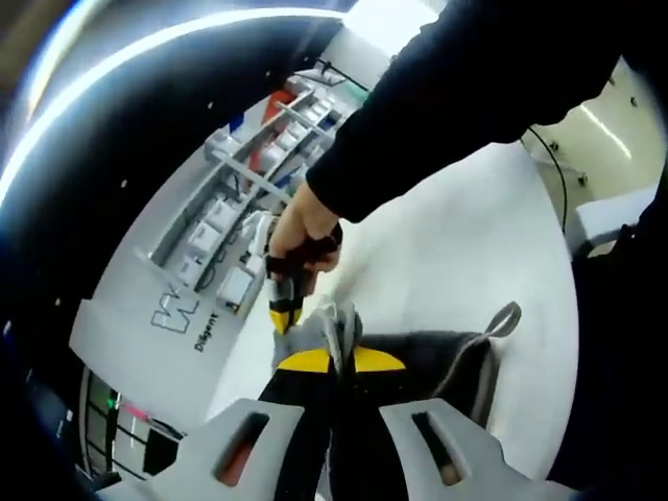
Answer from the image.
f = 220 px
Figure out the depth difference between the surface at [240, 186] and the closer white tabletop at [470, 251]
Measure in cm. 276.2
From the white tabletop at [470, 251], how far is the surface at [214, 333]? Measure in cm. 279.6
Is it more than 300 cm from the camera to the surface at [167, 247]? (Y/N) N.
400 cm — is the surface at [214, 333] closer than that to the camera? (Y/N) Y.
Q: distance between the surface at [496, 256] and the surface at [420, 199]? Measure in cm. 17.1
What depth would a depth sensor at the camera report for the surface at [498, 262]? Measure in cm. 14.3
